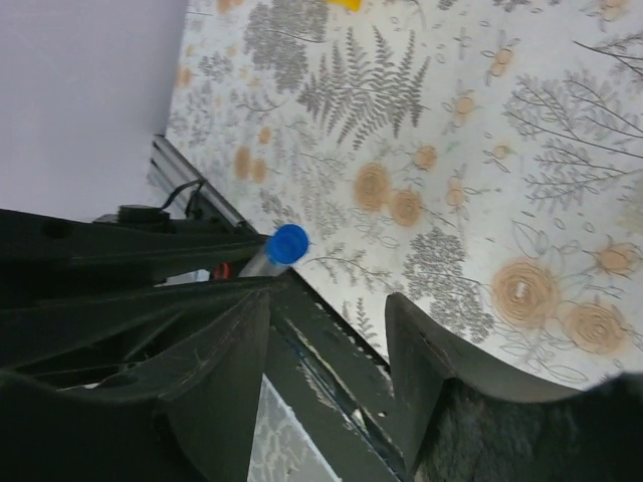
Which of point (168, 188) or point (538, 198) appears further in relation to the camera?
point (168, 188)

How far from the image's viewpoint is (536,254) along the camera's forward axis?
9.88 inches

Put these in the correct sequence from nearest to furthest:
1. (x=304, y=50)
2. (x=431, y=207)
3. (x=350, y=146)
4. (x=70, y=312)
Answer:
(x=70, y=312) < (x=431, y=207) < (x=350, y=146) < (x=304, y=50)

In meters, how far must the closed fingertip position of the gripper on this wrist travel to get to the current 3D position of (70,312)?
0.090

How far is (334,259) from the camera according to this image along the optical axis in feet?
1.281

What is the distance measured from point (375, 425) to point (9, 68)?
0.649m

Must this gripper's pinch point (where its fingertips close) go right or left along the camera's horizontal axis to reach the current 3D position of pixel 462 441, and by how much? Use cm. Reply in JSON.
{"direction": "right", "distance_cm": 1.8}

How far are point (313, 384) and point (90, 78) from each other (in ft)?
1.836

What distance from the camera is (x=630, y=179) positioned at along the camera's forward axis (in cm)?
21.3

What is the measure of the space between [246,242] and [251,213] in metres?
0.328

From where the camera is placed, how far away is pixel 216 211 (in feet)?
1.818

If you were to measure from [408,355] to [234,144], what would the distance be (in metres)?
0.468

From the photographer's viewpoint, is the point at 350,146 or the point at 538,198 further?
the point at 350,146

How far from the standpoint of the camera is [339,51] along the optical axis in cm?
38.1

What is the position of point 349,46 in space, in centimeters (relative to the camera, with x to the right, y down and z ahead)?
(2.4, -16.6, 37.2)

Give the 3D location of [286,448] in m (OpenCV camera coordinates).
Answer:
(-0.036, 0.214, 0.444)

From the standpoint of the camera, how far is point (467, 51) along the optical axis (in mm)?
284

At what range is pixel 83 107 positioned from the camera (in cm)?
66.4

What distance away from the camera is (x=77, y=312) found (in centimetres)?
15.3

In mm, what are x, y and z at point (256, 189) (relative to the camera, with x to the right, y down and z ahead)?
(-73, -58, 490)

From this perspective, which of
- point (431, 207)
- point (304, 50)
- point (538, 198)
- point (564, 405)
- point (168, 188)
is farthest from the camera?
point (168, 188)

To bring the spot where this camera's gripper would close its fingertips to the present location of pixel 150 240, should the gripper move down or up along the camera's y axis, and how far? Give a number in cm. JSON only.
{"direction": "up", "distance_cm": 2.0}

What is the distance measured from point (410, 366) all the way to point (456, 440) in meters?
0.035

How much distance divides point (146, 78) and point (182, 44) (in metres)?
0.089

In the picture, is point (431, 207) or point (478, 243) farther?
point (431, 207)

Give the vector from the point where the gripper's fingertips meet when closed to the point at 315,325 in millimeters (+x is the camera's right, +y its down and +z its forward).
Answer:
(-7, 60, 259)

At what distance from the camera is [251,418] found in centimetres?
11.2
